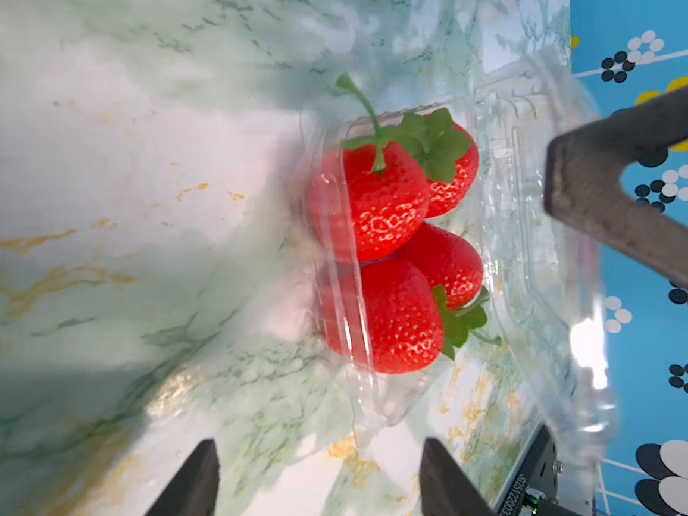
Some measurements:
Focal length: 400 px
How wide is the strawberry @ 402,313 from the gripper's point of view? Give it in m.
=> Approx. 0.043 meters.
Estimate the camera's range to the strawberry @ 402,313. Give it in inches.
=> Approx. 5.5 inches.
